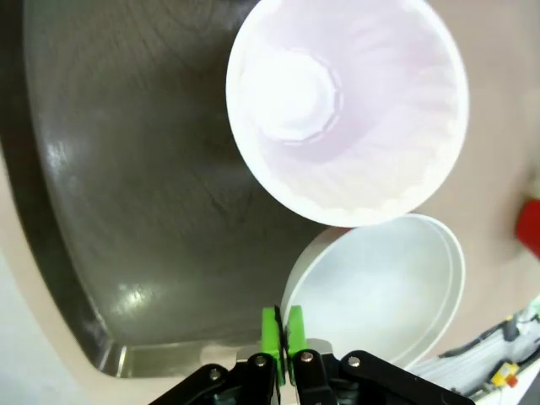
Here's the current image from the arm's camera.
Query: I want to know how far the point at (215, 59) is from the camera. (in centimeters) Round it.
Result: Looks like 18 centimeters.
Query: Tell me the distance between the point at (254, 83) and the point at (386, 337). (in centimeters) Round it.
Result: It's about 18 centimeters.
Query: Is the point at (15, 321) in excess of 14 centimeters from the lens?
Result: yes
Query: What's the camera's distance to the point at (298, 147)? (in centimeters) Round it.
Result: Maybe 20 centimeters.
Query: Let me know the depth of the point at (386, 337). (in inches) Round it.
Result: 7 inches.
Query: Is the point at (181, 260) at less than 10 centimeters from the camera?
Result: no
